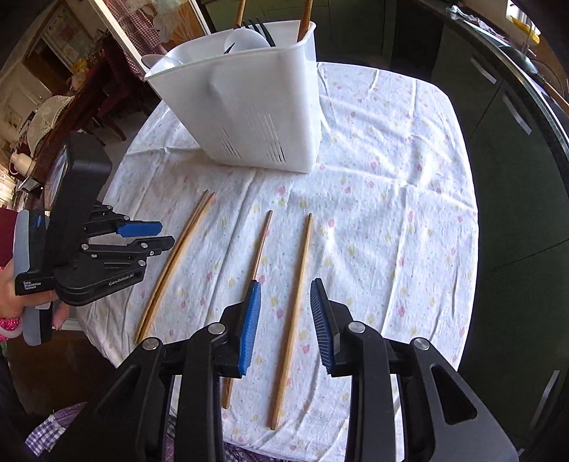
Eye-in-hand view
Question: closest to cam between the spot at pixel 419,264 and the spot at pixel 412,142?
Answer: The spot at pixel 419,264.

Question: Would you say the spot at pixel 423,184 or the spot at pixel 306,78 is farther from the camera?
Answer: The spot at pixel 423,184.

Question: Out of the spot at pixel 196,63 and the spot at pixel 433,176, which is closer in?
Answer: The spot at pixel 196,63.

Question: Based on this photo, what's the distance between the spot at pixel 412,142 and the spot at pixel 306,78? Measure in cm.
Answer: 18.7 centimeters.

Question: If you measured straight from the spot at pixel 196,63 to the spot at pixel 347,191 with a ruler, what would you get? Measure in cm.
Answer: 18.9 centimeters.

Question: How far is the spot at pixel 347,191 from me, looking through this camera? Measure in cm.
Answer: 22.6 centimeters.

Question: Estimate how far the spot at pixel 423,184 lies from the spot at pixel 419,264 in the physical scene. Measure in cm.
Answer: 9.3 centimeters.

